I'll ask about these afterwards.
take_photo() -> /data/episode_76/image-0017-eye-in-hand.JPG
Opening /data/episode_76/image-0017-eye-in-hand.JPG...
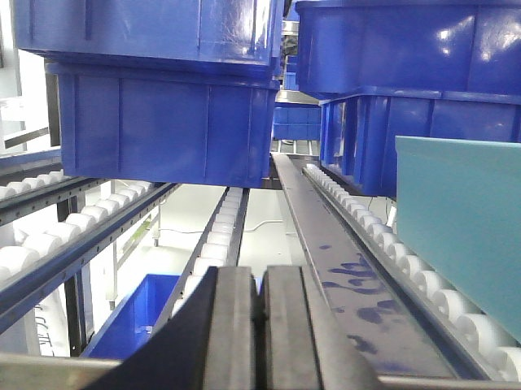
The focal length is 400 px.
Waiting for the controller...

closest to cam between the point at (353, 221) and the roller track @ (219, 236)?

The roller track @ (219, 236)

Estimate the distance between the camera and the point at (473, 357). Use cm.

23.5 centimetres

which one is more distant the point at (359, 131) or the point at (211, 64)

The point at (359, 131)

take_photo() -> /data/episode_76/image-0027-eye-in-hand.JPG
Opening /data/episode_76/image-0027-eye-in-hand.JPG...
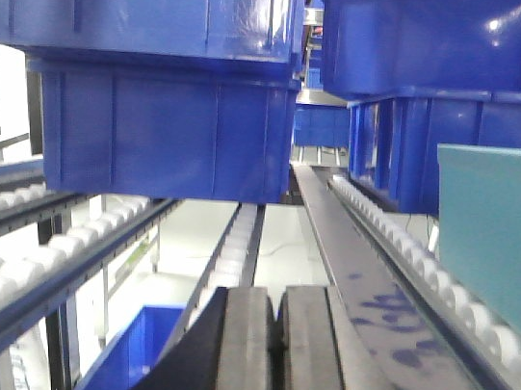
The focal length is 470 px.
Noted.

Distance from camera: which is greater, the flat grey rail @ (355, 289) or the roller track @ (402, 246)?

The roller track

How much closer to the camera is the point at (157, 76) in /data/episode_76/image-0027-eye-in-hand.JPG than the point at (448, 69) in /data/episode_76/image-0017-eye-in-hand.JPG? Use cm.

9.4 centimetres

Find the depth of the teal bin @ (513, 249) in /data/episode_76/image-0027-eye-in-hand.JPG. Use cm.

29.4 centimetres

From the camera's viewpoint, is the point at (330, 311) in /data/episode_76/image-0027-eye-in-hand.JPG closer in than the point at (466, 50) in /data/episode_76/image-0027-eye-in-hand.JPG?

Yes

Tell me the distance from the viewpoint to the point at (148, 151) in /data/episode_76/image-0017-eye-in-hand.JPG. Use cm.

64.0 centimetres

